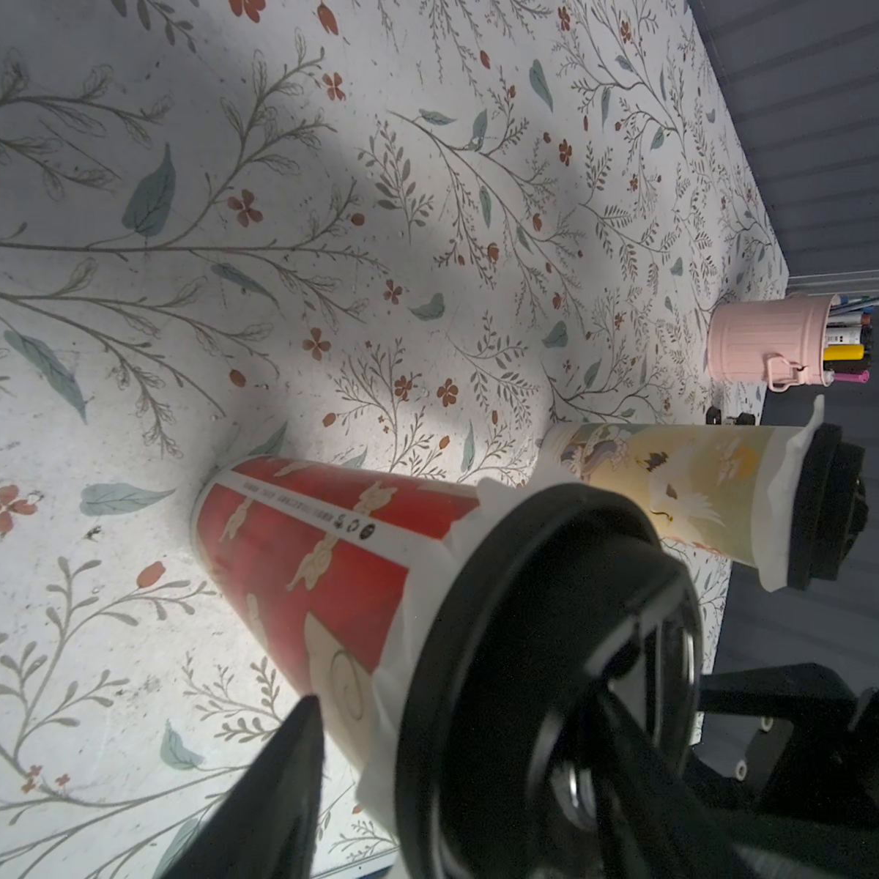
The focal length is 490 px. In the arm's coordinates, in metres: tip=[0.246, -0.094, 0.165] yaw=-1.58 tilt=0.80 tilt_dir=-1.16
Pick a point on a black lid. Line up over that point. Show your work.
Black lid: at (599, 614)
Going straight down, the gripper lands at: (448, 718)
Offset right in the picture ≈ 0.018 m
Offset up in the picture ≈ 0.022 m
Picture right, in the arm's axes = (cos(yaw), sin(yaw)) = (cos(-1.58), sin(-1.58)) = (-0.009, -1.000)
Picture up, in the arm's axes = (-sin(yaw), cos(yaw)) = (1.000, -0.009)
Move = offset right × picture right + offset up × picture up = 0.018 × (-0.009, -1.000) + 0.022 × (1.000, -0.009) = (0.022, -0.018) m
New position = tip + move = (0.246, -0.094) + (0.022, -0.018) = (0.268, -0.112) m
Length of the move = √(0.022² + (-0.018)²) = 0.028 m
Lined up before moving (within 0.02 m)? 0.028 ≥ 0.02, so no
